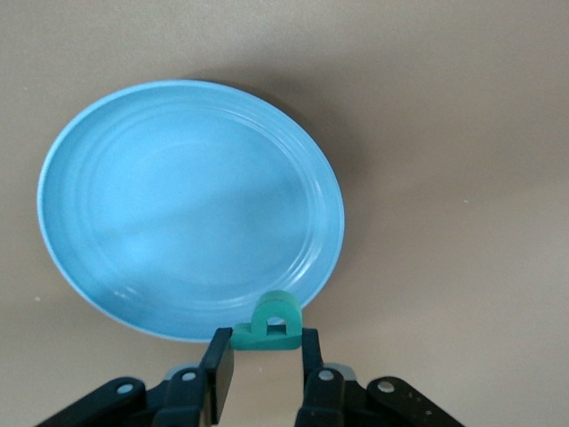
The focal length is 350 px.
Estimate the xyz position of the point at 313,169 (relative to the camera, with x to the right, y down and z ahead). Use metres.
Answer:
(0.017, -0.031, 0.226)

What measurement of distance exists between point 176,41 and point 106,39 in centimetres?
3.9

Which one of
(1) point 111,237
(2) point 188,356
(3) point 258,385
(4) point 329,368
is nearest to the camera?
(4) point 329,368

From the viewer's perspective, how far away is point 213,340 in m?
0.15

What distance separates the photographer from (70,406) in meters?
0.10

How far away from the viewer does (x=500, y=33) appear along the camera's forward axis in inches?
8.36

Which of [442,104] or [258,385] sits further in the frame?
[258,385]

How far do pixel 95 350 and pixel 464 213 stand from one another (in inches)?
13.21

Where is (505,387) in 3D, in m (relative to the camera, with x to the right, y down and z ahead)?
(0.244, 0.190, 0.383)

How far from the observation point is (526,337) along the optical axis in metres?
0.35

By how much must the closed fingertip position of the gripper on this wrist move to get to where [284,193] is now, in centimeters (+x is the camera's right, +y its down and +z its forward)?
(0.8, -7.9, 7.8)

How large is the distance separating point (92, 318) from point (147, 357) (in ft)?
0.20

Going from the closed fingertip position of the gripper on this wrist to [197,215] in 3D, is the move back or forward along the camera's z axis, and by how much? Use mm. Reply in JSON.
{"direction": "forward", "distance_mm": 82}

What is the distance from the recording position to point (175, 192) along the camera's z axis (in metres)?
0.24

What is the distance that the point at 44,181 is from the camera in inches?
7.98

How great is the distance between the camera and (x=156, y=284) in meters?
0.27

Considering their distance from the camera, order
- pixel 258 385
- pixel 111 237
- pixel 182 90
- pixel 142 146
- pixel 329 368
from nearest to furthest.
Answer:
pixel 329 368
pixel 182 90
pixel 142 146
pixel 111 237
pixel 258 385

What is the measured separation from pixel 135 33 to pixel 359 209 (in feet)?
0.61

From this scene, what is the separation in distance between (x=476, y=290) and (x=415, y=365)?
0.10m

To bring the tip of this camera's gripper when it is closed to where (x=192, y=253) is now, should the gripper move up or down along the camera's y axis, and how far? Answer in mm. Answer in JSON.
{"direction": "up", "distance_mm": 35}

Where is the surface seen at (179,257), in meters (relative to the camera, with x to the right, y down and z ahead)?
(-0.082, 0.030, 0.261)

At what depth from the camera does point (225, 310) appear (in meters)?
0.28

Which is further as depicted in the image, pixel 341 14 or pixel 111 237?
pixel 111 237

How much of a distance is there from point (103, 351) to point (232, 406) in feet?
0.46

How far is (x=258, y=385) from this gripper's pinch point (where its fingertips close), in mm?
211

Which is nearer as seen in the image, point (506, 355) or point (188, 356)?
point (188, 356)

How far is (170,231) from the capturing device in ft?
0.82
